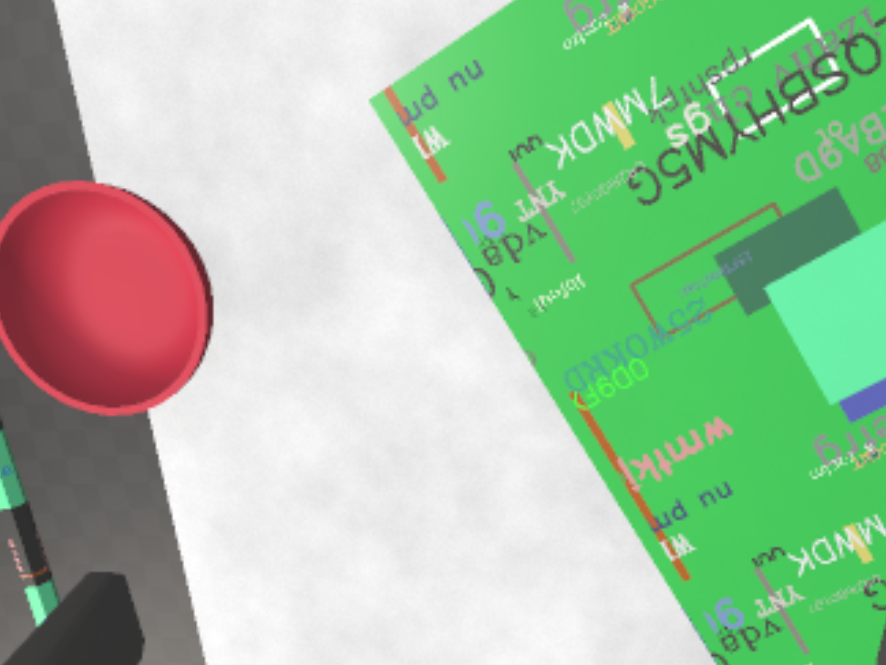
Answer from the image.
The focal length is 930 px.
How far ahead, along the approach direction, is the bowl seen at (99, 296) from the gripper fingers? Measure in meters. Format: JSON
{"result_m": 0.215}
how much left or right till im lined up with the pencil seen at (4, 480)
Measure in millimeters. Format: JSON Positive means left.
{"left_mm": 219}
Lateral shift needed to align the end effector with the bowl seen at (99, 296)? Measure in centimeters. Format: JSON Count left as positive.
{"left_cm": 17.1}
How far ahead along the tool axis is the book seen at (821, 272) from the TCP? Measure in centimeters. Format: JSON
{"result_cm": 16.3}
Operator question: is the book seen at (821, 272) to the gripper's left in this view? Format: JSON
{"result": false}
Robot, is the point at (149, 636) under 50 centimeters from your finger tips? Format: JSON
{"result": true}
